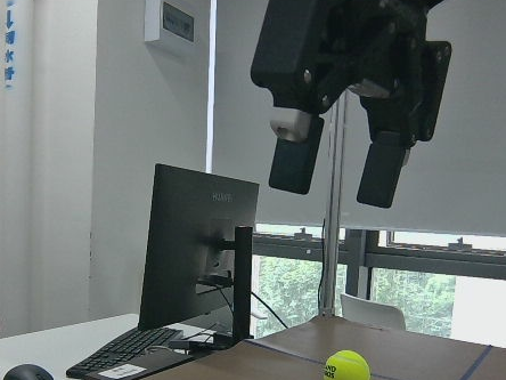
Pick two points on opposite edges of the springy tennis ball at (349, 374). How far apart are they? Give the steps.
Actual size ≈ 6.6 cm
Opposite edges: (324, 374), (369, 374)
Apparent size = 369 - 324 = 45 px
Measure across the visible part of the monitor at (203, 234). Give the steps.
Actual size ≈ 31.2 cm
Opposite edges: (195, 316), (210, 174)
Apparent size = sqrt((210 - 195)^2 + (316 - 174)^2) = 143 px
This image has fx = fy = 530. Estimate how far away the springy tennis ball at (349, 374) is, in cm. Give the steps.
Depth = focal length * actual size / apparent size = 530 * 6.6 / 45 = 77.7 cm
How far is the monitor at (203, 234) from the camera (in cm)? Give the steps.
Depth = focal length * actual size / apparent size = 530 * 31.2 / 143 = 115.6 cm
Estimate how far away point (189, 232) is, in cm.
109.3
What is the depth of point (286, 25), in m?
0.226
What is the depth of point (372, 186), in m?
0.315
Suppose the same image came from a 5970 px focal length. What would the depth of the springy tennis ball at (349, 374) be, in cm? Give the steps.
Depth = focal length * actual size / apparent size = 5970 * 6.6 / 45 = 875.6 cm
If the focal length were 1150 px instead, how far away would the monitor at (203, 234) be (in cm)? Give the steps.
Depth = focal length * actual size / apparent size = 1150 * 31.2 / 143 = 250.9 cm
